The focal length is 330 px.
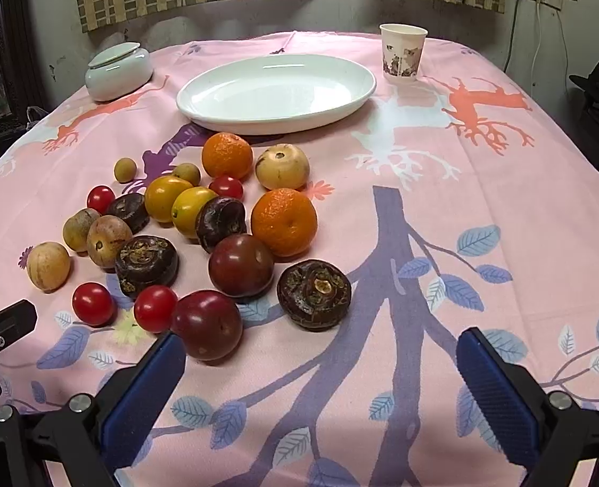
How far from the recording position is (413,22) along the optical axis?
901 millimetres

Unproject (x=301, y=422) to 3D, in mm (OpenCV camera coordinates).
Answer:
(0, 93, 152)

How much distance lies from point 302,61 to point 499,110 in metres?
0.304

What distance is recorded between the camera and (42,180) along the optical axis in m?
0.332

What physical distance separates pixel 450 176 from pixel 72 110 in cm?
64.6

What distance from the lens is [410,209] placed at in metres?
0.254

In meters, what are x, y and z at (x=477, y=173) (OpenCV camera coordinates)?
(0.169, -0.067, 0.275)

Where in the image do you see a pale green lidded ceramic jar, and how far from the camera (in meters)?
[119,70], 0.462 meters

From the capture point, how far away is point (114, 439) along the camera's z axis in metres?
0.060

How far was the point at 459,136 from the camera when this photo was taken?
31.9cm

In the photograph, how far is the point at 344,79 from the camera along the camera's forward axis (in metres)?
0.421

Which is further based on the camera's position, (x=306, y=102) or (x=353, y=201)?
(x=306, y=102)

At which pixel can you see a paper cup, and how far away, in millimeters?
(402, 51), 398 millimeters

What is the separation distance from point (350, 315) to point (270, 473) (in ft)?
0.346

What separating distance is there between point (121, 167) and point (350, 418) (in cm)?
31.1

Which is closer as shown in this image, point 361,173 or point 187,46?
point 361,173

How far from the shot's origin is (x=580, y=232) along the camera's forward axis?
212 millimetres

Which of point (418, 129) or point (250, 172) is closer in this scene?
point (250, 172)

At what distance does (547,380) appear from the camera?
0.464ft

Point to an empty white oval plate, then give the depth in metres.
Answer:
[276,94], 0.415 metres
